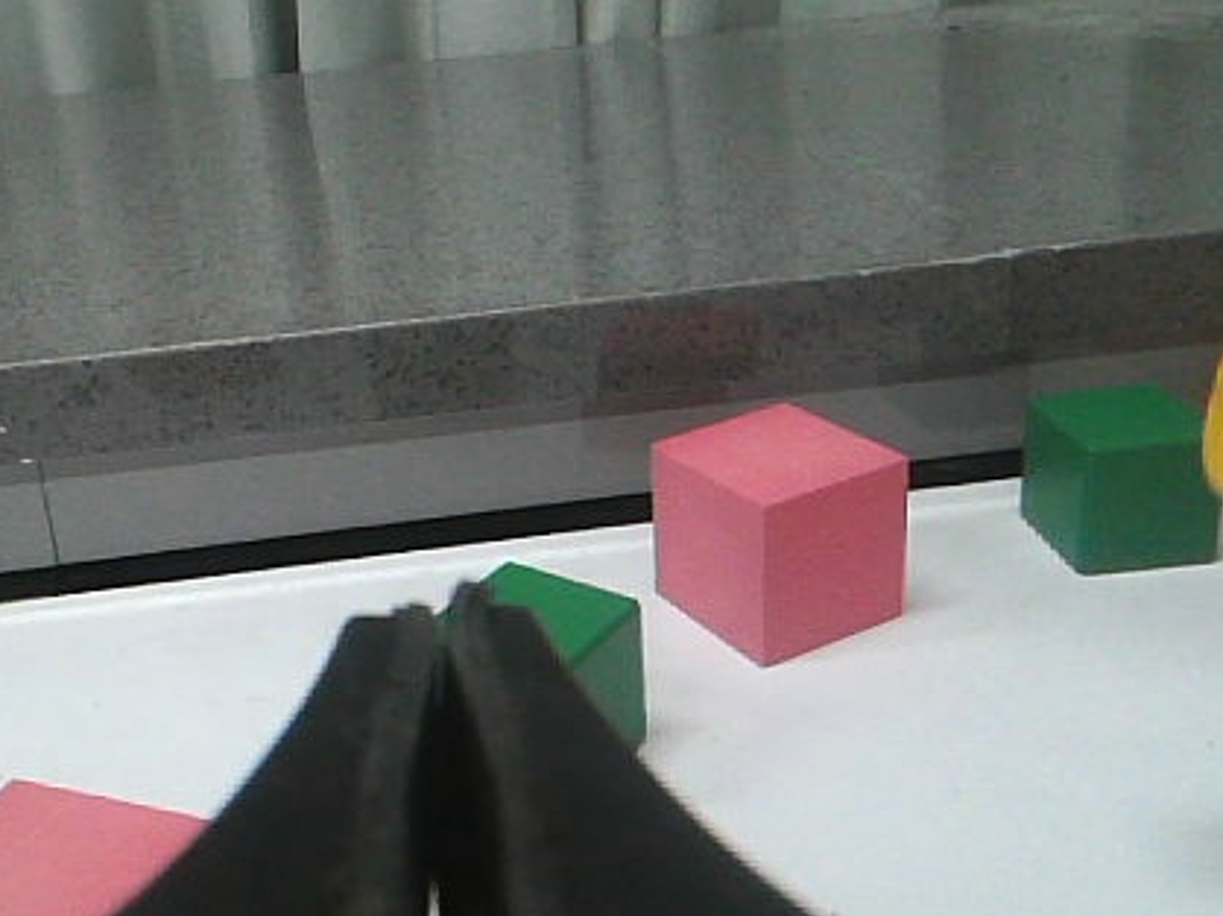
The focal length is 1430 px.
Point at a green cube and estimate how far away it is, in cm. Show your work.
Pixel: (1113, 493)
Endpoints: (1109, 387), (1126, 568)
Apparent size = sqrt((1126 - 1109)**2 + (568 - 387)**2) = 182 px
Actual size ~ 6.6 cm
Depth = focal length * actual size / apparent size = 1430 * 6.6 / 182 = 51.9 cm
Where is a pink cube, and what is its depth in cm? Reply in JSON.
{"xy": [779, 507], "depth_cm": 45.2}
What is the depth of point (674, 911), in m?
0.073
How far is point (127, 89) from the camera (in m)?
1.133
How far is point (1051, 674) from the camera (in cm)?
45.4
